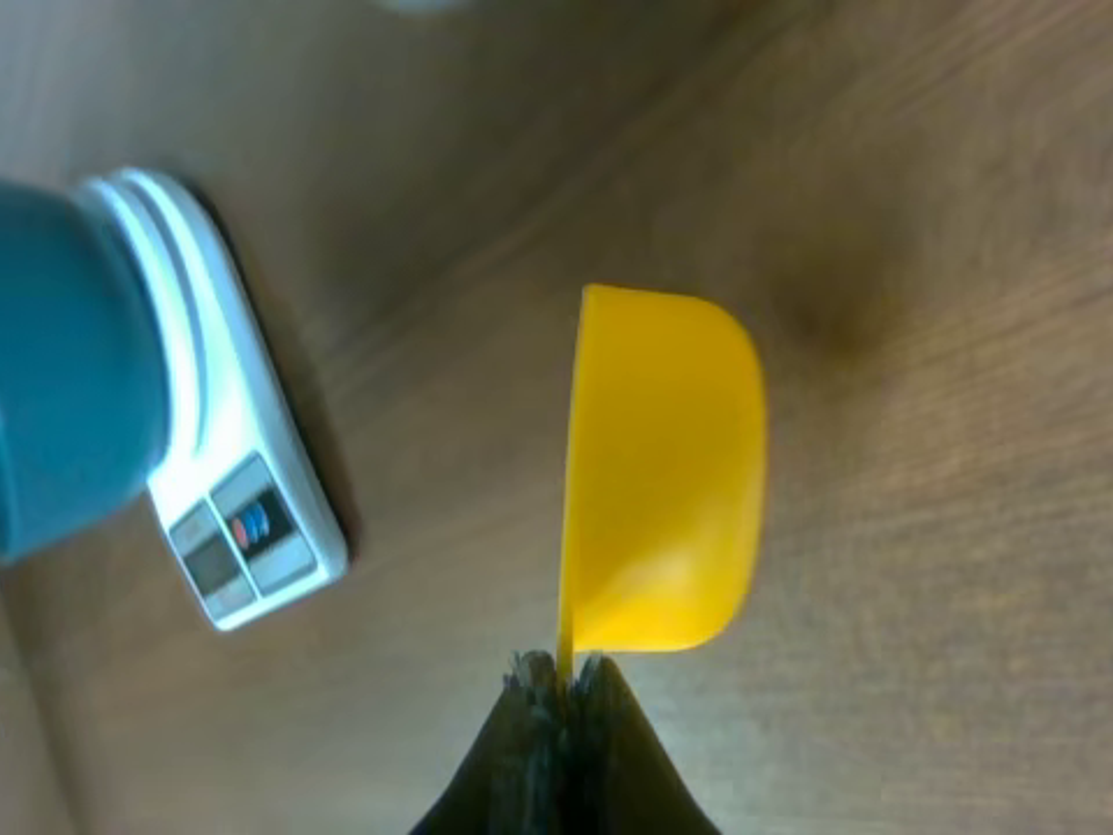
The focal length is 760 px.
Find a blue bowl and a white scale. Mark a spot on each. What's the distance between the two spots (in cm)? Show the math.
Blue bowl: pixel (31, 316), depth: about 26.8 cm
White scale: pixel (251, 529), depth: about 34.0 cm
Gap across the image: about 10.0 cm
Depth gap = 34.0 - 26.8 = 7.2 cm
Total distance = sqrt(gap across the image^2 + depth gap^2) = sqrt(10.0^2 + 7.2^2) = 12.3 cm
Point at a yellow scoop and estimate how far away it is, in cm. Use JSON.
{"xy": [664, 490], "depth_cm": 9.6}
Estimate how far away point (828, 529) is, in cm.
17.4
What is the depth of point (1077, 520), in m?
0.140
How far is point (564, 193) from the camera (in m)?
0.207
